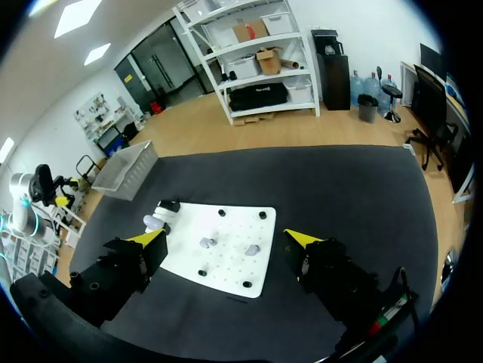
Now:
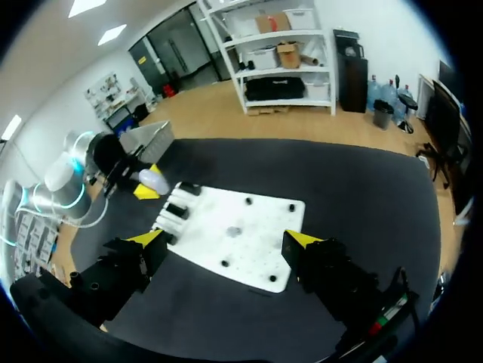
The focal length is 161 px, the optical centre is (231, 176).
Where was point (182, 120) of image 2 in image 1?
[170, 136]
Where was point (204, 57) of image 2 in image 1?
[189, 71]
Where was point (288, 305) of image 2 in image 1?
[267, 310]
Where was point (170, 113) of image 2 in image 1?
[159, 130]
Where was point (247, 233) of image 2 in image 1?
[222, 242]
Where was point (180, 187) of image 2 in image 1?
[161, 205]
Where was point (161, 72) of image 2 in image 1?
[147, 89]
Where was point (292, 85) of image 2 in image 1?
[275, 90]
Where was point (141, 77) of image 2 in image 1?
[128, 95]
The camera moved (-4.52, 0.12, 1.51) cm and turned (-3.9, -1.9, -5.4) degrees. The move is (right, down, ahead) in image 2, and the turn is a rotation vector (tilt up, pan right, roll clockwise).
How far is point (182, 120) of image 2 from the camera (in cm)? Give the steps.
Match in image 1: (170, 136)
Lens distortion: small
Without the rotation = (170, 136) rotated by (3.9, 1.9, 5.4) degrees = (179, 119)
Parallax in x = 179 − 182 = -3 px, too small to triangulate
Depth ≈ 252.3 cm
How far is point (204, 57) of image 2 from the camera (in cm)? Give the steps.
Match in image 1: (189, 71)
Lens distortion: too large to triangulate
Depth ≈ 295.7 cm
